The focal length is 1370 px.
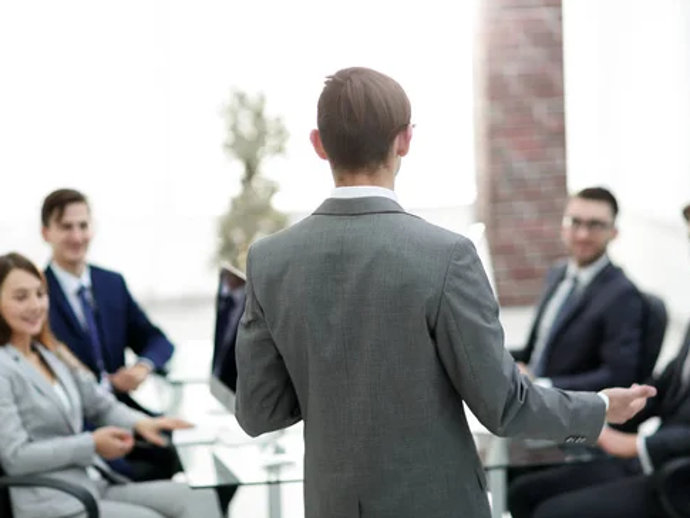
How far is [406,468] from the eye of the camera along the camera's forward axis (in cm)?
226

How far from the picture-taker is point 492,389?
2.20 metres

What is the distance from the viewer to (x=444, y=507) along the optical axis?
2.28 metres

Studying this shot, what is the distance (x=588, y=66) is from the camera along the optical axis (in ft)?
29.7

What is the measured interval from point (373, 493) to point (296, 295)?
35cm

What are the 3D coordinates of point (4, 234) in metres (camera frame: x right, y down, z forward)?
(-2.24, -0.16, 9.00)

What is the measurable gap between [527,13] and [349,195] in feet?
21.9

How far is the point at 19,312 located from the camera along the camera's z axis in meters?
3.72

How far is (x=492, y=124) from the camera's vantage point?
8777mm

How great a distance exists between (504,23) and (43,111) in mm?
3050

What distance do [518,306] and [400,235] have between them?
22.5 feet

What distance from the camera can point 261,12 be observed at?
8.98 m

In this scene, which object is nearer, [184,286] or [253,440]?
[253,440]

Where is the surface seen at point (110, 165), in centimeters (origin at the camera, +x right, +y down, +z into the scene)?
(-156, -62, 907)

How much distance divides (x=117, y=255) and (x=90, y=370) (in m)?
4.69

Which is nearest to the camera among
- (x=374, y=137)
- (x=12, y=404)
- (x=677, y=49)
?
(x=374, y=137)

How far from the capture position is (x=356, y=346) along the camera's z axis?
88.7 inches

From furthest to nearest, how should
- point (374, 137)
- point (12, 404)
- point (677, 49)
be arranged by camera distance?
1. point (677, 49)
2. point (12, 404)
3. point (374, 137)

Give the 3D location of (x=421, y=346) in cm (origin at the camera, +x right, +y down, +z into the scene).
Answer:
(12, 14, 222)

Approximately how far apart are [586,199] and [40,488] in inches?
78.5

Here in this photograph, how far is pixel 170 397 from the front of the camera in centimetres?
467

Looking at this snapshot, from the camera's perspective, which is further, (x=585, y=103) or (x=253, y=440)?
(x=585, y=103)

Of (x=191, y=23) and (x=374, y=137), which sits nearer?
(x=374, y=137)
